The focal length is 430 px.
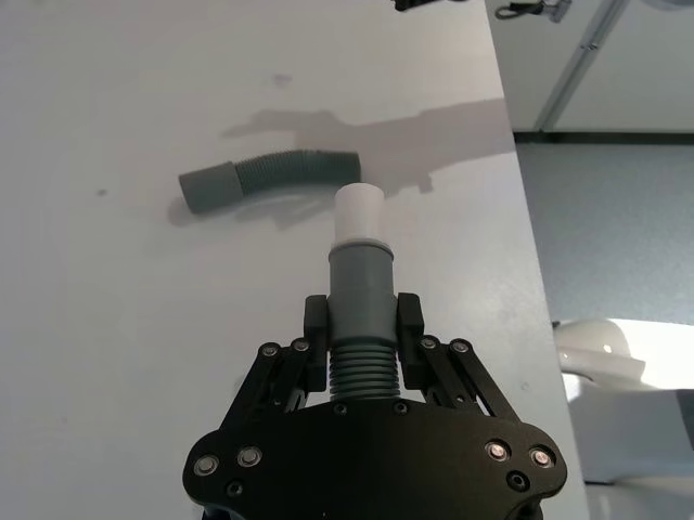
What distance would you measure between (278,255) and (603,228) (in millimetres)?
1425

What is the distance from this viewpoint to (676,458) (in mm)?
659

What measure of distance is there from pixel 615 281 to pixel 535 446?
139.5cm

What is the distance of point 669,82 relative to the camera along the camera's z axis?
1.364 m

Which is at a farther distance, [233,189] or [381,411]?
[233,189]

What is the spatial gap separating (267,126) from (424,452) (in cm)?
32.2

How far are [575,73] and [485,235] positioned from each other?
1317mm

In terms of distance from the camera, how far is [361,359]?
0.496ft

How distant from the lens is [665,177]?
63.60 inches

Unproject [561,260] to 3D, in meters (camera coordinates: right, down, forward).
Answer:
(0.654, -0.002, 1.290)

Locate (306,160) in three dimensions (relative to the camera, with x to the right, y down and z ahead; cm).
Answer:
(-3.0, -7.5, 31.8)

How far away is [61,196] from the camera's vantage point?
0.940ft

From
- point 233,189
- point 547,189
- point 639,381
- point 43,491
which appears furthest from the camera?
point 547,189

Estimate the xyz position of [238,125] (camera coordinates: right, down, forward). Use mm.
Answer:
(-92, -116, 361)

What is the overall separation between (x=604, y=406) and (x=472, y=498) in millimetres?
773

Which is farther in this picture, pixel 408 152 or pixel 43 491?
pixel 408 152

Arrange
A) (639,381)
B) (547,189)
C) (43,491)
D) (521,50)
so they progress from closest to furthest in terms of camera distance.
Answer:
(43,491)
(639,381)
(521,50)
(547,189)

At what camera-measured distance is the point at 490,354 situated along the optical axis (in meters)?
0.259

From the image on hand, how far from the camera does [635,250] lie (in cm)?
135.8

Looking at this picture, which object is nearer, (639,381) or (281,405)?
(281,405)

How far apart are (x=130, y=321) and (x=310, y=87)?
268mm

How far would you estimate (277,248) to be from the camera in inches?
11.67

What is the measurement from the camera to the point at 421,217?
12.43 inches
